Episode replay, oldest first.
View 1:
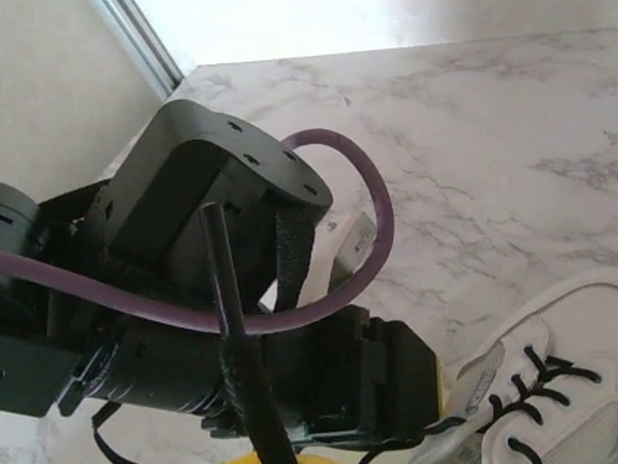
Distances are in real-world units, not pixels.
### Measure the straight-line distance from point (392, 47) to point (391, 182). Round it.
22 cm.

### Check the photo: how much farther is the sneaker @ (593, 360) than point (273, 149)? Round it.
6 cm.

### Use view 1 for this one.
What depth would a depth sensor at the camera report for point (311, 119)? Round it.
63 cm.

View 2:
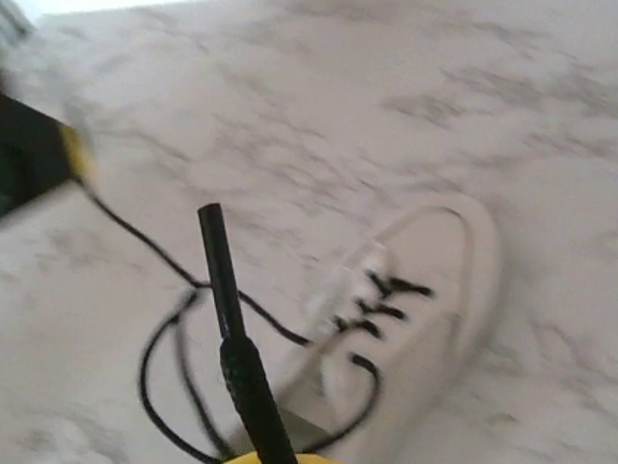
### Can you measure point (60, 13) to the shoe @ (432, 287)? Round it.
71 cm.

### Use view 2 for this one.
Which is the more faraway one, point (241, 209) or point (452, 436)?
Point (241, 209).

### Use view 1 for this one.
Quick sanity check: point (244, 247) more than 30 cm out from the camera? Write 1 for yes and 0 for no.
0

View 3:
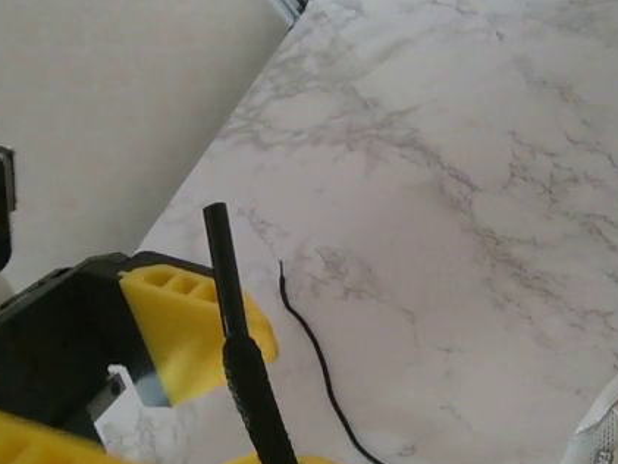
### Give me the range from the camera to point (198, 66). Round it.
79 cm.

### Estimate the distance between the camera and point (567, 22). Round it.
48 cm.

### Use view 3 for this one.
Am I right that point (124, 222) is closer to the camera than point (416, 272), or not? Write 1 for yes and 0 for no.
0

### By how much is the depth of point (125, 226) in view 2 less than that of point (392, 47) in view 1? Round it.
18 cm.

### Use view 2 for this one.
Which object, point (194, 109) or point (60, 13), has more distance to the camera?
Point (60, 13).

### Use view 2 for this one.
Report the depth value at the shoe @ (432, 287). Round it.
29 cm.

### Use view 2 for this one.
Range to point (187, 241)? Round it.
44 cm.

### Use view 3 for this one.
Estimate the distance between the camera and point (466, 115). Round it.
49 cm.

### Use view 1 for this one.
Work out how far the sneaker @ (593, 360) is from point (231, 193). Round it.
20 cm.

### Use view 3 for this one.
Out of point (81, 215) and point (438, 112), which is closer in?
Point (438, 112).

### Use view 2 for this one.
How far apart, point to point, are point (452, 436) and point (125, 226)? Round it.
31 cm.

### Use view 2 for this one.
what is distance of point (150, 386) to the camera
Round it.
37 cm.

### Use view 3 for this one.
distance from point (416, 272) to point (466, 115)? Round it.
15 cm.

